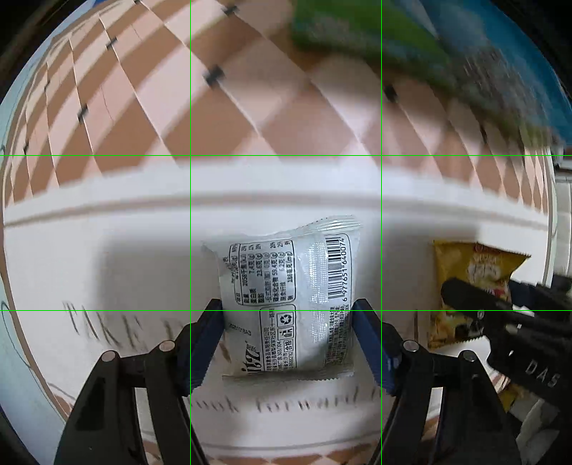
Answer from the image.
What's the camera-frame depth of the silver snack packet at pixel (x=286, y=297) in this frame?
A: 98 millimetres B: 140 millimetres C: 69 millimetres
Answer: A
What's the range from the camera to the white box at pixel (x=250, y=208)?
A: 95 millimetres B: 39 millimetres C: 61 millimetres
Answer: A
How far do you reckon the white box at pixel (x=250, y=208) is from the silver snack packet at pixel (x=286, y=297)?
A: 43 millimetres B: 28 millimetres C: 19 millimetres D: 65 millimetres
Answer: A
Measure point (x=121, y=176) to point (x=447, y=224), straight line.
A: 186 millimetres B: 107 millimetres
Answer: A
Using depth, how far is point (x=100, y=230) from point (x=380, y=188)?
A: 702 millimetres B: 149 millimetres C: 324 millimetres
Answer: B
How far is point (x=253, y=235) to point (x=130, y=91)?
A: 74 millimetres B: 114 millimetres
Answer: B
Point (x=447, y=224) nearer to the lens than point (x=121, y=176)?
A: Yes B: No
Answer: B
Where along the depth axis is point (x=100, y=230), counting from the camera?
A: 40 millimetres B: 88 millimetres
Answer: B
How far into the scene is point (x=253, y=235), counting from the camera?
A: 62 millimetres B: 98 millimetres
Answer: B
